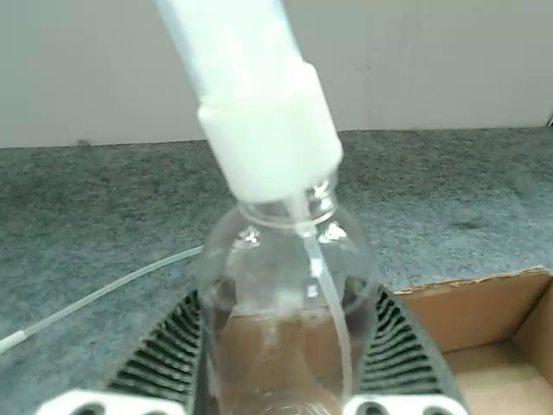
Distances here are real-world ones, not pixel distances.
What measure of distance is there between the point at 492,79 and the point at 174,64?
0.894 ft

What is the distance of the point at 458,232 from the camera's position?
0.24m

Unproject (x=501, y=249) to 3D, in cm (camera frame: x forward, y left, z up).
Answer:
(23.4, -12.8, -2.5)

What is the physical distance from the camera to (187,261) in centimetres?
21.2

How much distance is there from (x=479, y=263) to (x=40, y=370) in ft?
0.73

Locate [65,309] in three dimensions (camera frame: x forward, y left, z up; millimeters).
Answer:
(181, 102, -47)

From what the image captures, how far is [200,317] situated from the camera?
9.8 centimetres

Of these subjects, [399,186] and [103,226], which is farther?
[399,186]

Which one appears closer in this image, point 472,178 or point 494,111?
point 472,178

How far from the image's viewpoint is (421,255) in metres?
0.23

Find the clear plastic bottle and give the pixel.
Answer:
[282, 267]

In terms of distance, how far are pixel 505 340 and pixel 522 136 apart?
255 millimetres

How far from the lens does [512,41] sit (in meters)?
0.33

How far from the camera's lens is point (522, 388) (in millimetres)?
161

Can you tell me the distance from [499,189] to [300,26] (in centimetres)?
18.9

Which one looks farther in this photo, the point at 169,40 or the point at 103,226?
the point at 169,40

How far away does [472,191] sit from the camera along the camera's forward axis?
0.930 ft

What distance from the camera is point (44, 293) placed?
189mm
